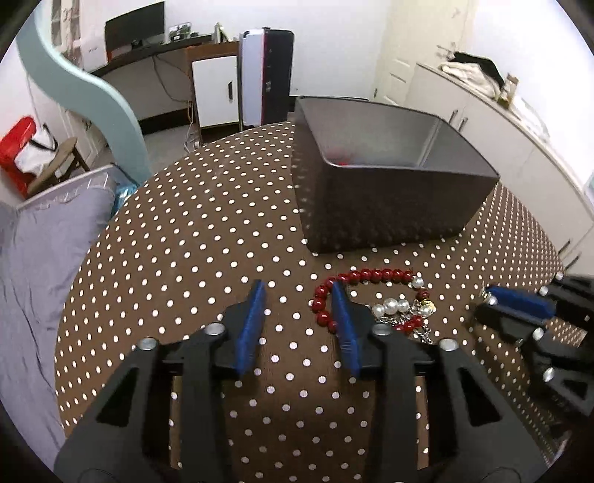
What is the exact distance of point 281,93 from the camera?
1.36 meters

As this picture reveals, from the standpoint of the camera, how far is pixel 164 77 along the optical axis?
1.33 m

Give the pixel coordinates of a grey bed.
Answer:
[36,238]

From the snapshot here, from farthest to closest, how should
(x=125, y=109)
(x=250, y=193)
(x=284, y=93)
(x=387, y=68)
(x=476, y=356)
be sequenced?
(x=387, y=68) → (x=284, y=93) → (x=125, y=109) → (x=250, y=193) → (x=476, y=356)

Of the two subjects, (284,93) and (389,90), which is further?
(389,90)

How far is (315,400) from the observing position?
0.295ft

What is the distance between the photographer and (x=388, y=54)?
1566 millimetres

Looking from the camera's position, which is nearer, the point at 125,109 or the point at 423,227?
the point at 423,227

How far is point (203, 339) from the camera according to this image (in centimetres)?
6.8

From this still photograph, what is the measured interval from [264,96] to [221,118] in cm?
32.5

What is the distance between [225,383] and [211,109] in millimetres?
1484

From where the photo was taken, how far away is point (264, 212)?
6.40 inches

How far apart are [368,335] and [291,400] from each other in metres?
0.05

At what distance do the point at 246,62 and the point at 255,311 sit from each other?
4.881 ft

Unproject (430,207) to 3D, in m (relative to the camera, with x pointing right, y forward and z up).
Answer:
(0.083, 0.127, 0.014)

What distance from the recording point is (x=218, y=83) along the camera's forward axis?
3.597ft

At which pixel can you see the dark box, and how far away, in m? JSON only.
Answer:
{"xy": [390, 208], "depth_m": 0.121}

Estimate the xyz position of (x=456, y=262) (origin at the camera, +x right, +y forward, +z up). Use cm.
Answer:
(12.4, 14.8, -2.6)

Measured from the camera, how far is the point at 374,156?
20.1cm

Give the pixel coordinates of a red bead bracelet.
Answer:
(371, 276)
